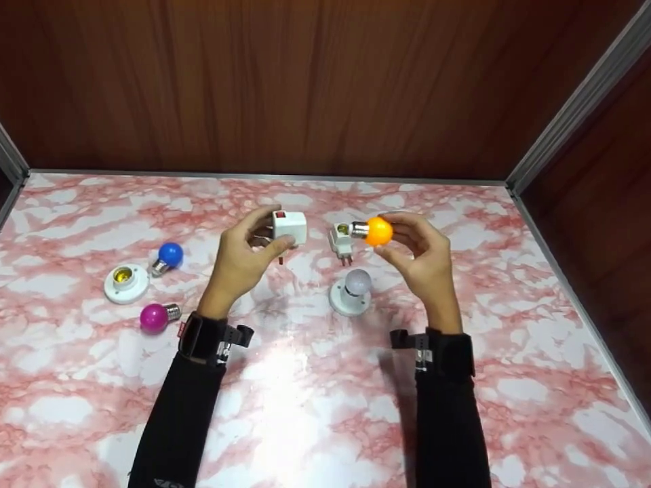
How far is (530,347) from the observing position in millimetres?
676

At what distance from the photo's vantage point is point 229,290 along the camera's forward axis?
1.453 ft

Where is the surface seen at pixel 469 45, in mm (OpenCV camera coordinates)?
(260, -362, 690)

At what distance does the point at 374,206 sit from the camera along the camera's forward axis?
820 mm

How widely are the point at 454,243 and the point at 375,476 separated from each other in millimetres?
480

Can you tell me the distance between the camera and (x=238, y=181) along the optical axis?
2.630 feet

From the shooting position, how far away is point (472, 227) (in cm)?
83.1

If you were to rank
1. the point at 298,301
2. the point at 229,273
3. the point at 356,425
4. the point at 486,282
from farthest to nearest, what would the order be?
the point at 486,282 > the point at 298,301 > the point at 356,425 > the point at 229,273

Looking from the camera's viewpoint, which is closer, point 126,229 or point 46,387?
point 46,387

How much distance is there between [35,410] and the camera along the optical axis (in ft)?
1.523

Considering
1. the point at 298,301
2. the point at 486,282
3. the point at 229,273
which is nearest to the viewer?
the point at 229,273

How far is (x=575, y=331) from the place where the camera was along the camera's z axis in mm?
714

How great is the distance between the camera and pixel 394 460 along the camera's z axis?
523mm

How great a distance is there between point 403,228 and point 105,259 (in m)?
0.531

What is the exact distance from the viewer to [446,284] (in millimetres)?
495

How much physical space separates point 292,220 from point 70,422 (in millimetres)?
422

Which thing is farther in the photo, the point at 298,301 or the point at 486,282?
the point at 486,282

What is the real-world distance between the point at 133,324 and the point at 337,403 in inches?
14.02

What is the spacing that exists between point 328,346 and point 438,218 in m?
0.413

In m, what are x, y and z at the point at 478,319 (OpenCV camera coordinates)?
(0.279, 0.138, 0.692)

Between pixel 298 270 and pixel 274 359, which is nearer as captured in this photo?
pixel 274 359

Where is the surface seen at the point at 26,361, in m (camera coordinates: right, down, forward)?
(-0.456, 0.180, 0.497)

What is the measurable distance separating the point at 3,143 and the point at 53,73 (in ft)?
0.668
